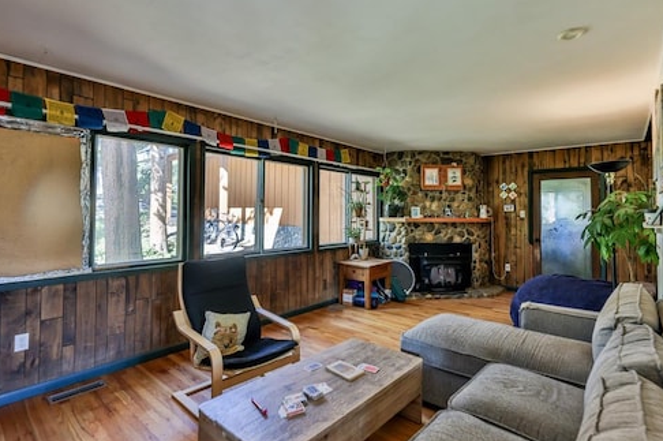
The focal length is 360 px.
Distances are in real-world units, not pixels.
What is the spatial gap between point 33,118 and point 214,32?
1466 mm

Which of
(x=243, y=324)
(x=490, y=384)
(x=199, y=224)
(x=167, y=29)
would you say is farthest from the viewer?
(x=199, y=224)

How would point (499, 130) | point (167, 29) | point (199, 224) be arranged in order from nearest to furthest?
1. point (167, 29)
2. point (199, 224)
3. point (499, 130)

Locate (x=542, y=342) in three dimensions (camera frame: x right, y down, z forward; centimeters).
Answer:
(124, 71, 204)

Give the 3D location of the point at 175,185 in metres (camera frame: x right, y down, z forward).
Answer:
(-1.47, -0.33, 3.47)

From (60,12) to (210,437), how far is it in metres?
2.30

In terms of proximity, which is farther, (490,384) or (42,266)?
(42,266)

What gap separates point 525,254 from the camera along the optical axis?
5.90 m

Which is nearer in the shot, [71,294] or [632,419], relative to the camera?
[632,419]

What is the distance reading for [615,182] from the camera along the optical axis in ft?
17.1

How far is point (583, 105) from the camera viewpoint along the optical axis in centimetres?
352

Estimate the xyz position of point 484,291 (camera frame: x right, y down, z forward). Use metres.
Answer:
(2.47, 1.14, 5.64)

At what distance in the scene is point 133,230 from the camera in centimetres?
318

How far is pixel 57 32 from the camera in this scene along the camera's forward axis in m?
2.21

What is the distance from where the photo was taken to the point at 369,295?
4713mm

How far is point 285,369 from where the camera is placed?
76.9 inches

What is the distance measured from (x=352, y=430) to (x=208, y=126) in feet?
10.2

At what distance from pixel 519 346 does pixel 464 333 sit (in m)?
0.32

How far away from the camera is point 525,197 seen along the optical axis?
589 centimetres

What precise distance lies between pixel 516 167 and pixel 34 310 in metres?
6.44

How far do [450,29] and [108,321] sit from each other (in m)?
3.27

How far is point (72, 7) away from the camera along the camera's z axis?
197 centimetres

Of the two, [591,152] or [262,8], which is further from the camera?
[591,152]
